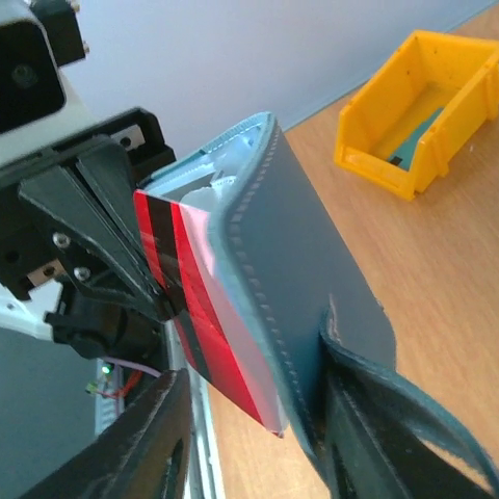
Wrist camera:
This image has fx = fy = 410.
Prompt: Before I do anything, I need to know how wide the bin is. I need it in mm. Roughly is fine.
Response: 132 millimetres

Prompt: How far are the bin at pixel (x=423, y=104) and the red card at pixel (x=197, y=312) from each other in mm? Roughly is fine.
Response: Around 500 millimetres, point to point.

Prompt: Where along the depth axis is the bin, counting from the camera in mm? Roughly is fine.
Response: 522 millimetres from the camera.

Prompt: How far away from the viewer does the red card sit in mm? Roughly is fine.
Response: Somewhere near 132 millimetres.

